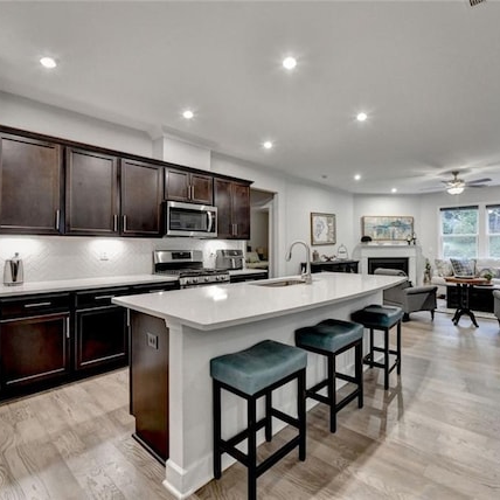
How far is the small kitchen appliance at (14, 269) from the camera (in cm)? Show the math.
Opposite edges: (15, 252), (15, 285)
Actual span: about 31.3 cm
Span in the image = 285 - 252 = 33 px
Focal length: about 310 px
Distance = focal length * actual span / span in the image = 310 * 31.3 / 33 = 294.0 cm
